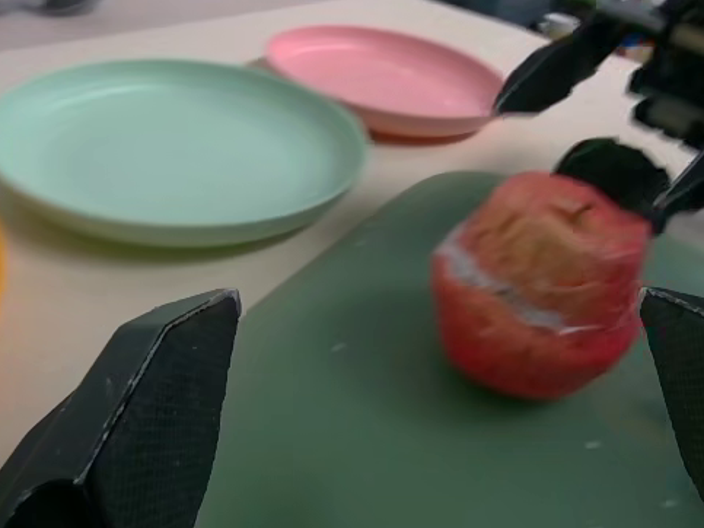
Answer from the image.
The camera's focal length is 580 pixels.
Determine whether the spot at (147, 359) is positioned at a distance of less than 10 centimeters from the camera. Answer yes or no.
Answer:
Yes
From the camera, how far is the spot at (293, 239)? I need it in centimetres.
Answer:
28
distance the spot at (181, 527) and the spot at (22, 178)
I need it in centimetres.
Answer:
25
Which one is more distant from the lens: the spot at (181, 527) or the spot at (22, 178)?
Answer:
spot at (22, 178)
